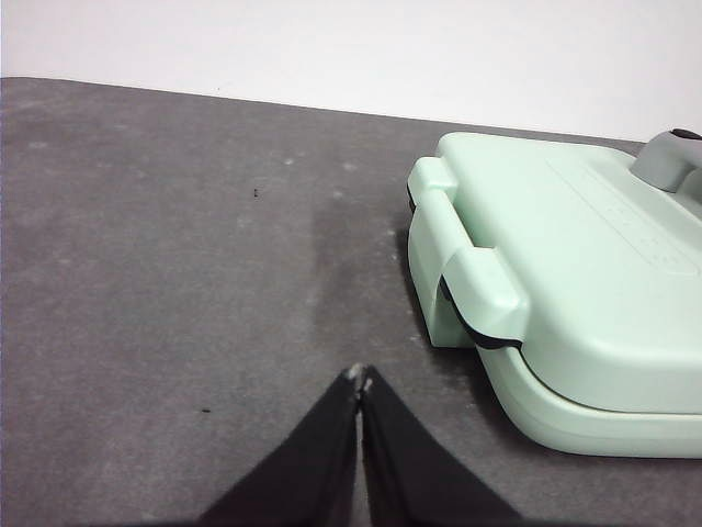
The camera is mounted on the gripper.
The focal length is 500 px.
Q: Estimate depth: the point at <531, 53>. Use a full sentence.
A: The depth of the point at <531, 53> is 67.5 centimetres.
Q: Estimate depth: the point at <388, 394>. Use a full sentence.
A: The depth of the point at <388, 394> is 10.3 centimetres.
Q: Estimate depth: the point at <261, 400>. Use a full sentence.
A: The depth of the point at <261, 400> is 26.1 centimetres.
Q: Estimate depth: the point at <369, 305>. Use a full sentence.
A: The depth of the point at <369, 305> is 33.9 centimetres.
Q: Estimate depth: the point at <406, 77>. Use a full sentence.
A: The depth of the point at <406, 77> is 67.7 centimetres.
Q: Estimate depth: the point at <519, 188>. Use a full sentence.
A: The depth of the point at <519, 188> is 31.1 centimetres.
